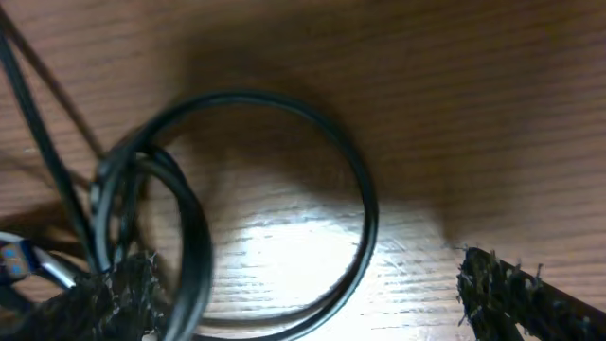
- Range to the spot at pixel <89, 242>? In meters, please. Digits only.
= 0.120
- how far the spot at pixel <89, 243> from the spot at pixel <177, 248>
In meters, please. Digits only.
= 0.035
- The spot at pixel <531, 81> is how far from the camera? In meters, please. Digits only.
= 0.092
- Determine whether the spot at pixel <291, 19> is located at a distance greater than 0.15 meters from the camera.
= Nope
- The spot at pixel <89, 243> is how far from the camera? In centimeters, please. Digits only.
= 12.0
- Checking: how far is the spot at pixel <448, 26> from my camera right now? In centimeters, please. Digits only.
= 9.1
